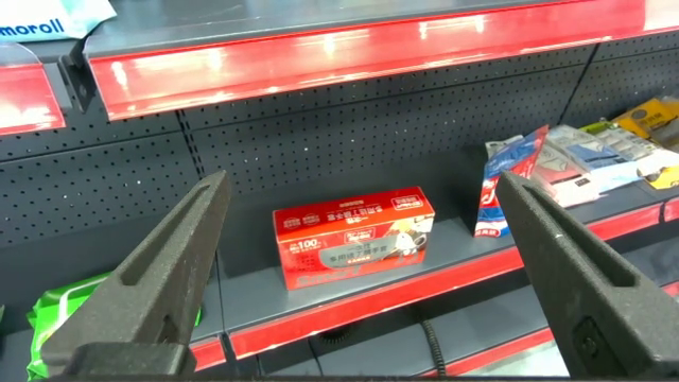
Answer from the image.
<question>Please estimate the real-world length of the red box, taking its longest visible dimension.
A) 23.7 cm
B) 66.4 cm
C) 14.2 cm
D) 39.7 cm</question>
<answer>A</answer>
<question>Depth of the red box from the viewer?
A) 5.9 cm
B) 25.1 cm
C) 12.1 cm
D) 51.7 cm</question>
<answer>D</answer>
